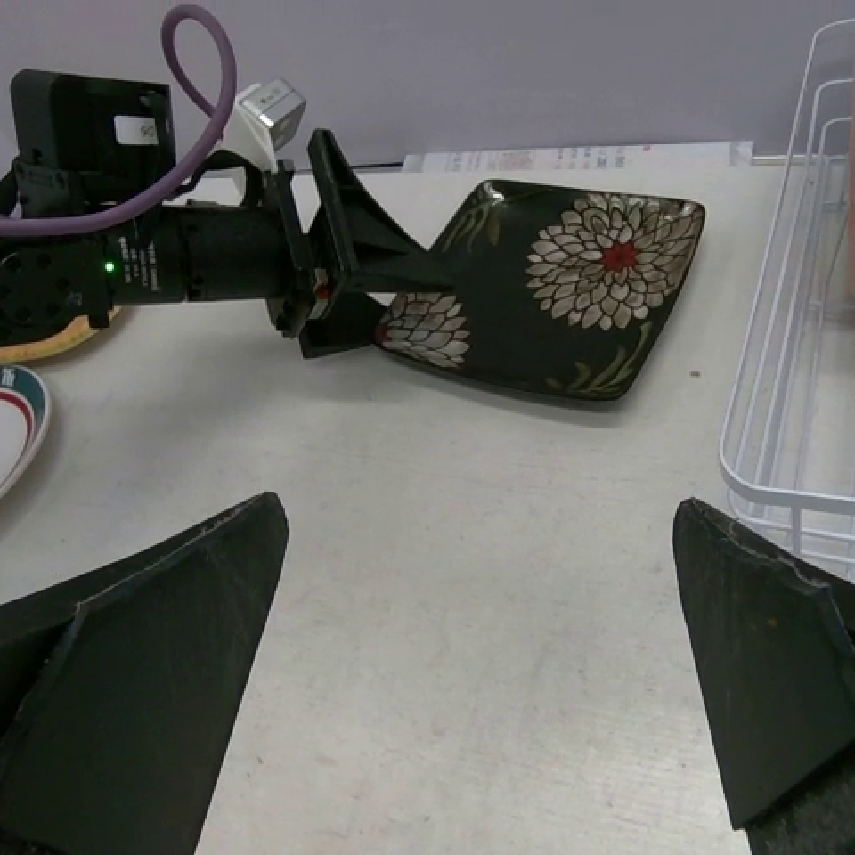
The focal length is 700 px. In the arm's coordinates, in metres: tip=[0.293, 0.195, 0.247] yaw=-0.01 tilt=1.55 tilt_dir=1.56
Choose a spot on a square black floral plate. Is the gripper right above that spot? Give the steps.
Square black floral plate: at (570, 276)
Where the gripper would land: (603, 767)
Error right in the image ~ 0.005 m (measured parallel to the ground, though from here the point appears left of the landing spot)
Error up in the image ~ 0.328 m
Image right, in the arm's axes = (cos(yaw), sin(yaw)) = (cos(-0.01), sin(-0.01)) = (1.000, -0.010)
Image up, in the arm's axes = (-sin(yaw), cos(yaw)) = (0.010, 1.000)
Move = error right * image right + error up * image up = 0.005 * (1.000, -0.010) + 0.328 * (0.010, 1.000) = (0.008, 0.328) m
New position = tip + move = (0.293, 0.195) + (0.008, 0.328) = (0.301, 0.523) m
Distance to move = sqrt(0.008**2 + 0.328**2) = 0.328 m
Lined up (within 0.02 m)? 0.328 >= 0.02, so no
